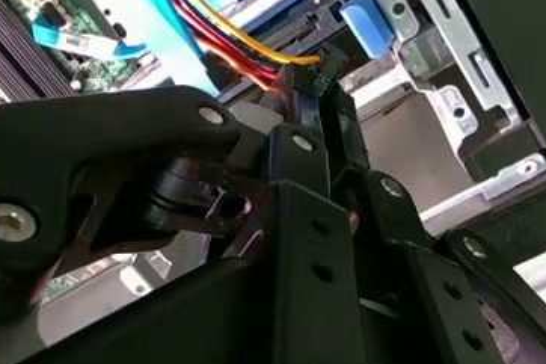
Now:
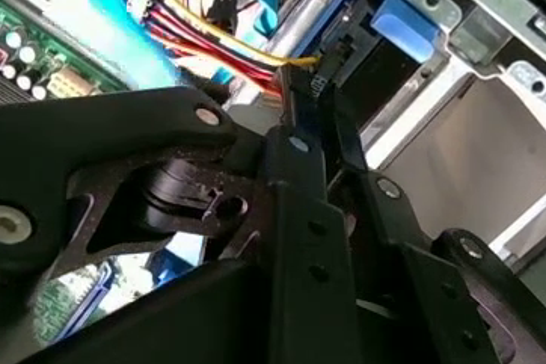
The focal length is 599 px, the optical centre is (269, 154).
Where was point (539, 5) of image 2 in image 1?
[482, 42]
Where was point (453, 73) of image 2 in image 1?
[393, 78]
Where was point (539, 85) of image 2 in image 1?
[460, 111]
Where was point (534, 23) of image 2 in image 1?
[474, 56]
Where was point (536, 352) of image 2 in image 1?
on the gripper
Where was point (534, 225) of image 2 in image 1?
hidden
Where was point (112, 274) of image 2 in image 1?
hidden
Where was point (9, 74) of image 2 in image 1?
out of view
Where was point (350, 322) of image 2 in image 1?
on the gripper
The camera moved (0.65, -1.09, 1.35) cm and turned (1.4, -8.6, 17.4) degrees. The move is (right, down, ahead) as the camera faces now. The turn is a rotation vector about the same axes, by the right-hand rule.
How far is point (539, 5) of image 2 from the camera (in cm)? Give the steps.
Match in image 1: (482, 42)
Lens distortion: small
Without the rotation = (482, 42) rotated by (-1.4, 8.6, -17.4) degrees = (542, -26)
Shift in y = -26 − 5 = -31 px
Pixels from centre = -26 − 154 = -180 px
Depth = (focal length × move down − pixels from centre × move ahead) ÷ shift = (599 × (-1.09) − (-180) × 1.35) ÷ (-31) = (-652.91 − (-243)) ÷ (-31) = -409.91 ÷ (-31) = 13.2 cm
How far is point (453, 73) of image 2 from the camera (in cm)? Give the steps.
Match in image 1: (393, 78)
Lens distortion: small
Without the rotation = (393, 78) rotated by (-1.4, 8.6, -17.4) degrees = (461, 41)
Shift in y = 41 − 73 = -32 px
Pixels from centre = 41 − 154 = -113 px
Depth = (focal length × move down − pixels from centre × move ahead) ÷ shift = (599 × (-1.09) − (-113) × 1.35) ÷ (-32) = (-652.91 − (-152.55)) ÷ (-32) = -500.36 ÷ (-32) = 15.6 cm
